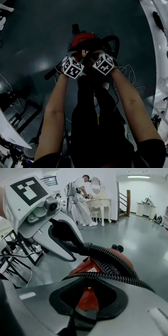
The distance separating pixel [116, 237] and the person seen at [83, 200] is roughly 127.8 cm.
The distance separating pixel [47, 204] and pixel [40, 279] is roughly 102.5 cm.
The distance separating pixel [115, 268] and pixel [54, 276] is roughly 84.1 cm.
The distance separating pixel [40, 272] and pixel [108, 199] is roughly 234.7 cm.
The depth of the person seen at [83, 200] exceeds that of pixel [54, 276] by 42.6 cm.
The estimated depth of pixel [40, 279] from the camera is 72.7 cm.
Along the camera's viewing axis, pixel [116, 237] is 103.5 cm out.
